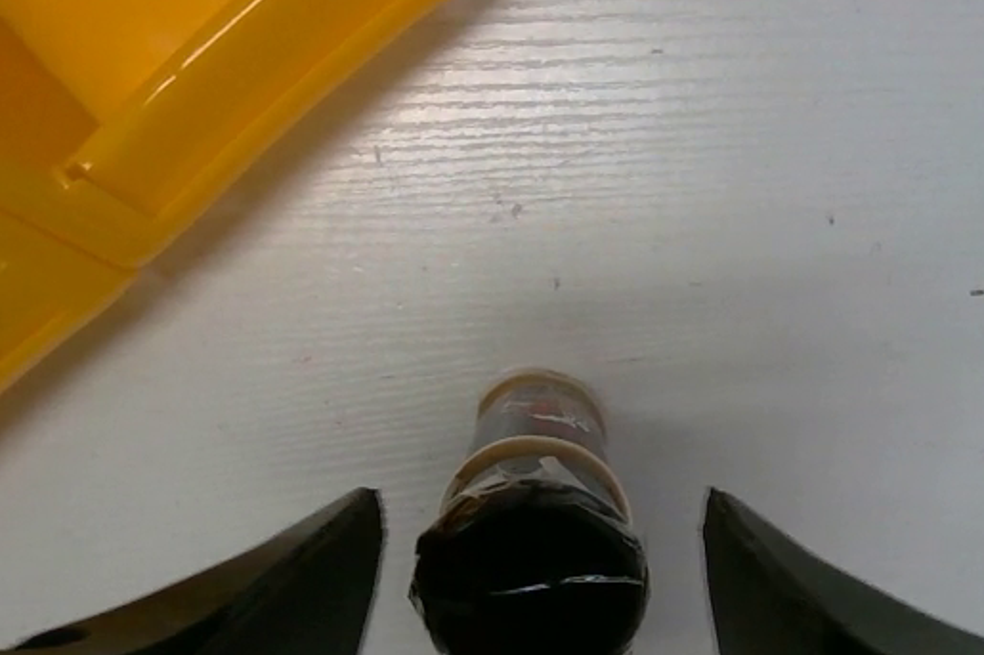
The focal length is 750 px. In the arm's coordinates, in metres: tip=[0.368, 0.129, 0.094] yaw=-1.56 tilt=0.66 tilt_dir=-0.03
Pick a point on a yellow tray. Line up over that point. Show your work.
Yellow tray: at (90, 180)
Spot straight below the gripper: (542, 508)
Gap right in the picture ≈ -0.096 m
Gap up in the picture ≈ 0.064 m
Picture right, in the arm's axes = (cos(yaw), sin(yaw)) = (cos(-1.56), sin(-1.56)) = (0.011, -1.000)
Picture up, in the arm's axes = (-sin(yaw), cos(yaw)) = (1.000, 0.011)
Move = gap right × picture right + gap up × picture up = -0.096 × (0.011, -1.000) + 0.064 × (1.000, 0.011) = (0.063, 0.097) m
Goal = tip + move = (0.368, 0.129) + (0.063, 0.097) = (0.431, 0.226) m
Distance to move = √(0.063² + 0.097²) = 0.116 m
Lined up to begin with (within 0.02 m)? 0.116 ≥ 0.02, so no
